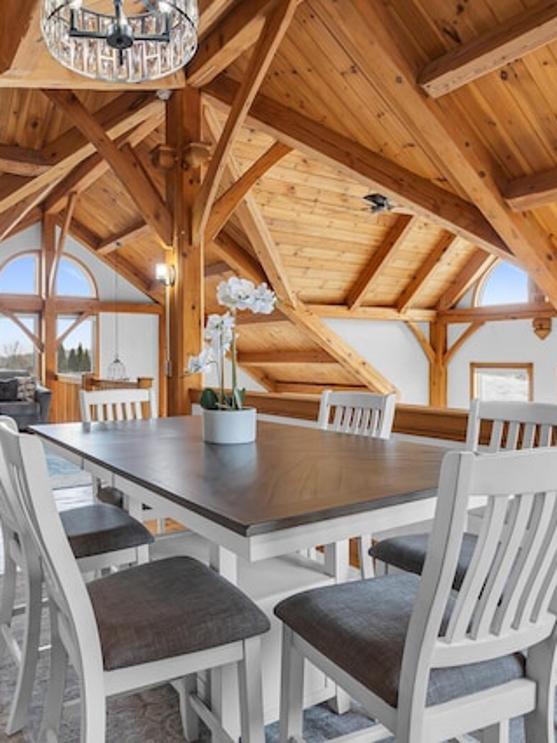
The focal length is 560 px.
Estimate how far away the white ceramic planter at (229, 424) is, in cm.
201.4
